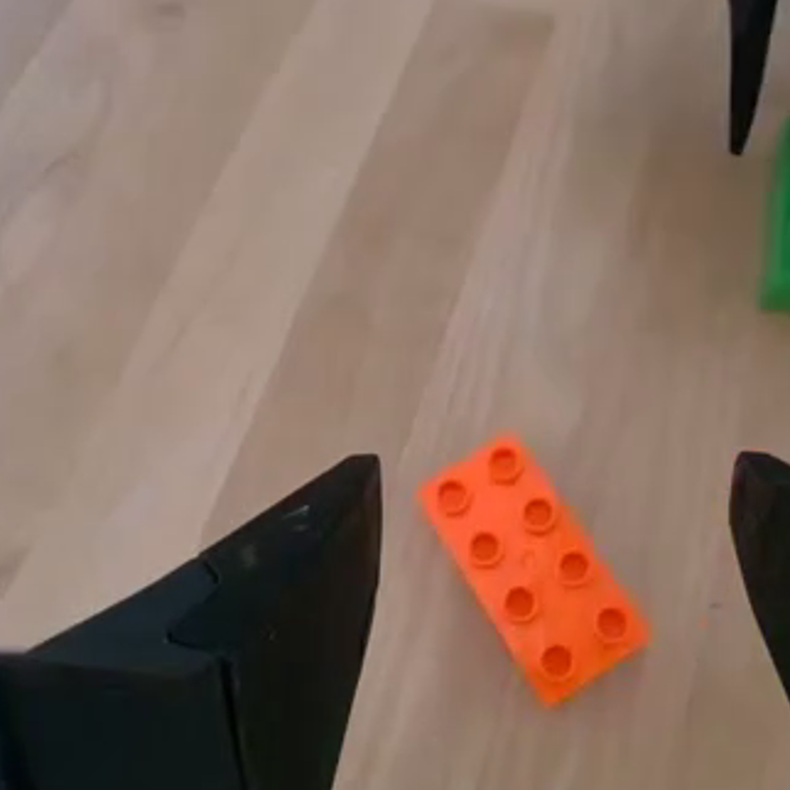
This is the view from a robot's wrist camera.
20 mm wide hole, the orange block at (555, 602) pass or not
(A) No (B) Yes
(A) No
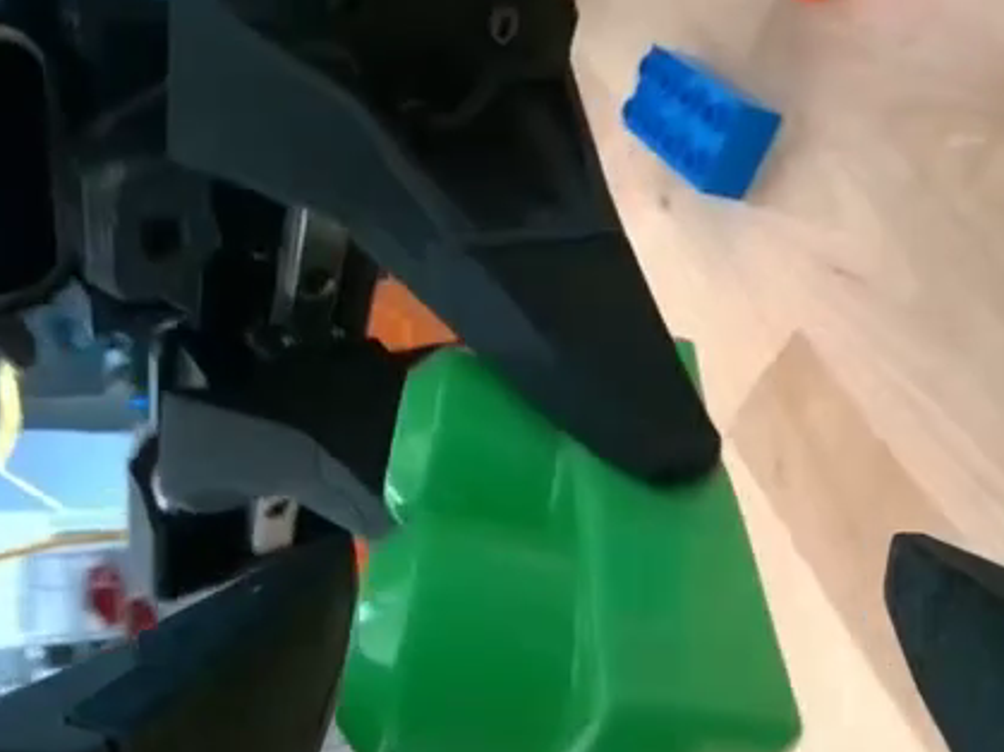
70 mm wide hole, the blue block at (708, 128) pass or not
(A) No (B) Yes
(B) Yes
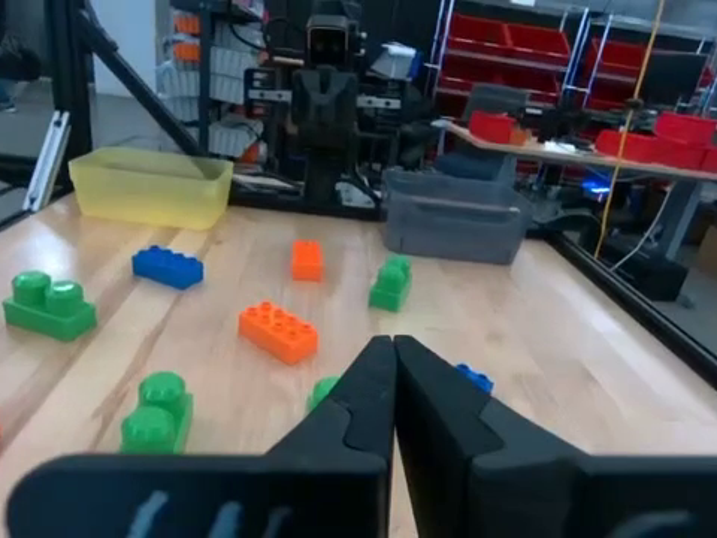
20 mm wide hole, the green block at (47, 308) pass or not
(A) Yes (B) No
(B) No
